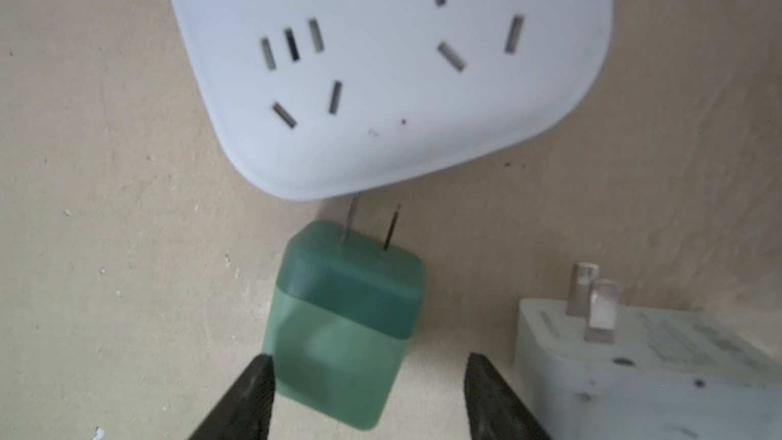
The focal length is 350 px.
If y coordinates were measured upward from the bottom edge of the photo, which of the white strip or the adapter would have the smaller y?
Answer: the adapter
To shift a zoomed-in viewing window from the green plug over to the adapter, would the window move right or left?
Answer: right
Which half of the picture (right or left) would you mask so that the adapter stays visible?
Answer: left
